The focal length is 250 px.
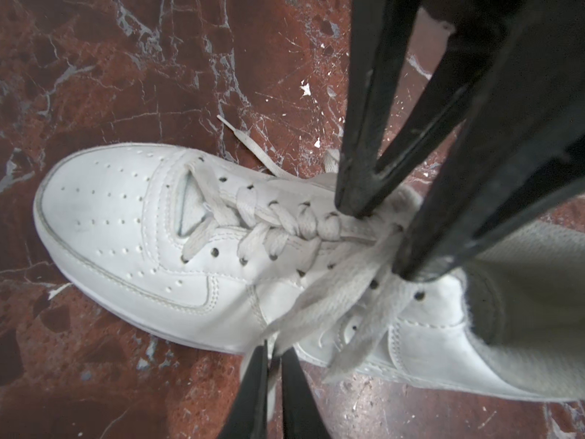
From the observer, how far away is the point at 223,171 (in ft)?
0.36

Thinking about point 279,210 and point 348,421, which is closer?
point 279,210

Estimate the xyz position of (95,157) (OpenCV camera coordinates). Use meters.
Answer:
(-0.098, -0.029, 0.115)

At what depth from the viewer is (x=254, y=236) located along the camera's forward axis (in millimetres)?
100

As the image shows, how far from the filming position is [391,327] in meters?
0.09

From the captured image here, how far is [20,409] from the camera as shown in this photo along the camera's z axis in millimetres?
124

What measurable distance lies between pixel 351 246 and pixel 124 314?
12.0 centimetres

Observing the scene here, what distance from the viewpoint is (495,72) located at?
40mm

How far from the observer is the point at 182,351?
149 mm

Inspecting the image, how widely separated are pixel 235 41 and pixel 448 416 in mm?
318

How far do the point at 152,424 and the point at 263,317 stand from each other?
0.327 feet

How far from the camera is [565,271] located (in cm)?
11.7

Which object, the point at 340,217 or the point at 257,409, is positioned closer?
the point at 257,409

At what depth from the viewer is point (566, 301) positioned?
12.5cm

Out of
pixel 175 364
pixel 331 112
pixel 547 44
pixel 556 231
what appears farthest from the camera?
pixel 331 112

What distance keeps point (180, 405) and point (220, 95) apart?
0.679 ft

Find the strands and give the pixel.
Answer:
[379, 246]

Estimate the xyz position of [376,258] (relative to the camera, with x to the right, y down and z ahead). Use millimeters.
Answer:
(25, 11, 78)
